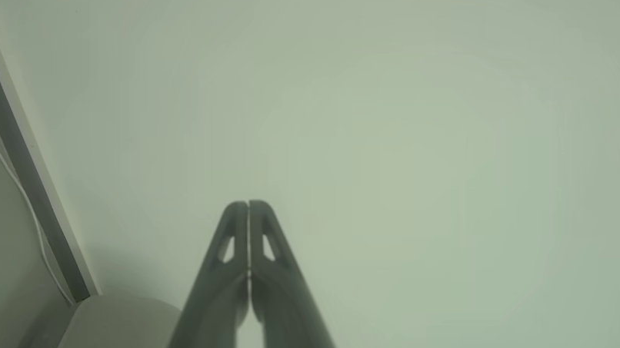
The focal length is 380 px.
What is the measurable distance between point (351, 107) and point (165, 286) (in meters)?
0.614

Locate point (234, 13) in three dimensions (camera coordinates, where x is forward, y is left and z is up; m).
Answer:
(0.586, 0.118, 0.254)

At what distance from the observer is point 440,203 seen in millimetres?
797

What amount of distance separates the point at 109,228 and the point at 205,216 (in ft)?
0.735

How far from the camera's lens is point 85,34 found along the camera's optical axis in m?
0.578

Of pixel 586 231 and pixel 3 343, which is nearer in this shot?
pixel 3 343

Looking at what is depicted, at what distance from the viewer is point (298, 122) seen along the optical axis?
689mm

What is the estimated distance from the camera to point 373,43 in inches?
24.81

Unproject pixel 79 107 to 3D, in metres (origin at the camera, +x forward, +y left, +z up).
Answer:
(0.639, 0.420, 0.125)

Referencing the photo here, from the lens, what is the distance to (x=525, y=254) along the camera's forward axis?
0.876 metres

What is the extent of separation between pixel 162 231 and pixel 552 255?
854 mm

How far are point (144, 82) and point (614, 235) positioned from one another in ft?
3.267

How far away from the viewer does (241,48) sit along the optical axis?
0.613 metres

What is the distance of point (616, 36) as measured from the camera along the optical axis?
656mm

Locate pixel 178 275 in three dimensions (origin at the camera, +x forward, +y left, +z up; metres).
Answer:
(0.863, 0.313, -0.244)

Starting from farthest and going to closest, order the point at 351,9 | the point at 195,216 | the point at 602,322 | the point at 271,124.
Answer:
the point at 602,322 > the point at 195,216 > the point at 271,124 > the point at 351,9

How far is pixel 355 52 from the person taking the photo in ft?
2.084

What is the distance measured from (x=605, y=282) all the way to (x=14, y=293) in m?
1.287

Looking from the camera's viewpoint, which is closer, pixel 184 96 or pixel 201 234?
pixel 184 96

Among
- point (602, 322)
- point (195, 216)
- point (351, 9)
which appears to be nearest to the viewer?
point (351, 9)

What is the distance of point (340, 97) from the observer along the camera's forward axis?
671 millimetres

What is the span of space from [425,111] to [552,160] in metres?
0.275
